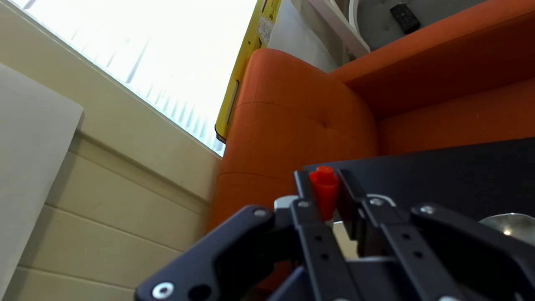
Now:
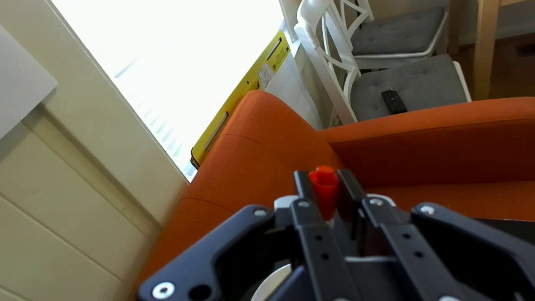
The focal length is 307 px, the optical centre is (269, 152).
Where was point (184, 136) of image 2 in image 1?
[204, 116]
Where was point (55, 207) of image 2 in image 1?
[118, 211]
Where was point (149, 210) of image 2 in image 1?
[194, 191]
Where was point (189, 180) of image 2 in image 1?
[220, 155]
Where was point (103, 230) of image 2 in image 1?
[162, 219]
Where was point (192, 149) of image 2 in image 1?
[215, 126]
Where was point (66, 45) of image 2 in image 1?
[77, 69]
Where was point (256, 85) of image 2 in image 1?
[258, 43]
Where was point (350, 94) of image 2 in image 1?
[356, 21]
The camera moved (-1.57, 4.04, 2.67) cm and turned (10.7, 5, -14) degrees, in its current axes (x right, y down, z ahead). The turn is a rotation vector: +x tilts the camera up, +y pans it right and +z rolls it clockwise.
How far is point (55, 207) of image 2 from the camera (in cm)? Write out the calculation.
In image 1: (118, 211)
Lens distortion: small
Without the rotation = (118, 211) rotated by (-10.7, -5, 14) degrees = (57, 231)
Disparity in y = 231 - 207 = 24 px
Pixels from centre = 231 - 152 = 79 px
Depth = (focal length · move down - pixels from centre · move ahead) / disparity = (307 · 4.04 - 79 · 2.67) / 24 = (1240.28 - 210.93) / 24 = 1029.35 / 24 = 42.9 cm
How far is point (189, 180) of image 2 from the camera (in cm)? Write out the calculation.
In image 1: (220, 155)
Lens distortion: small
Without the rotation = (220, 155) rotated by (-10.7, -5, 14) degrees = (185, 197)
Disparity in y = 197 - 180 = 17 px
Pixels from centre = 197 - 152 = 45 px
Depth = (focal length · move down - pixels from centre · move ahead) / disparity = (307 · 4.04 - 45 · 2.67) / 17 = (1240.28 - 120.15) / 17 = 1120.13 / 17 = 65.9 cm
